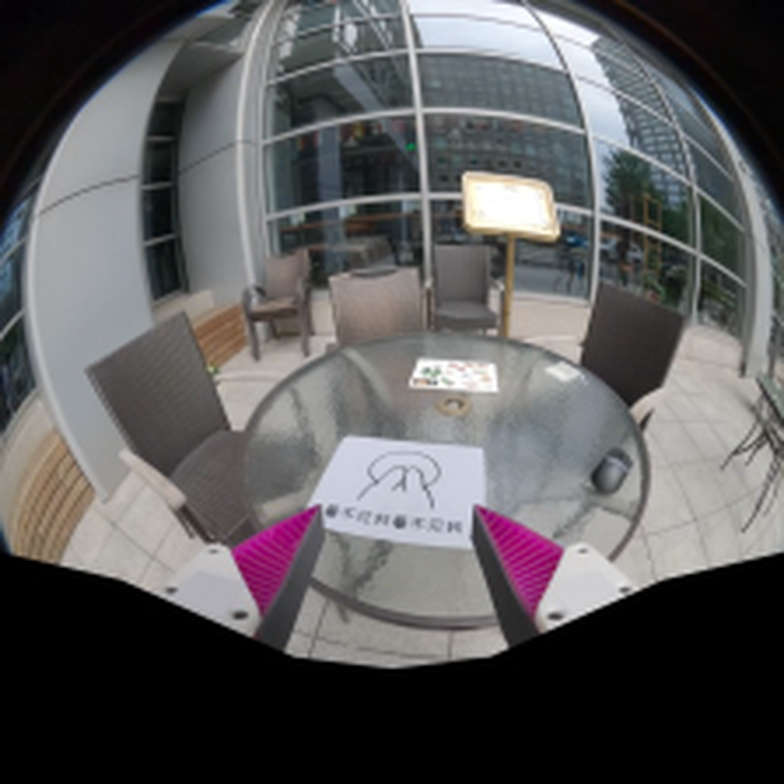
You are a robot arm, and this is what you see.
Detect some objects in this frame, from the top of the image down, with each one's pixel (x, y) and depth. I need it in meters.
1. gold sign stand: [516, 208]; 1.080 m
2. brown wicker chair: [460, 271]; 2.588 m
3. brown wicker chair: [285, 292]; 3.018 m
4. brown wicker chair: [365, 302]; 1.602 m
5. wooden bench: [222, 330]; 2.842 m
6. brown wicker chair: [631, 344]; 1.049 m
7. colorful printed card: [432, 372]; 0.803 m
8. brown wicker chair: [159, 390]; 0.921 m
9. white paper sheet: [390, 491]; 0.467 m

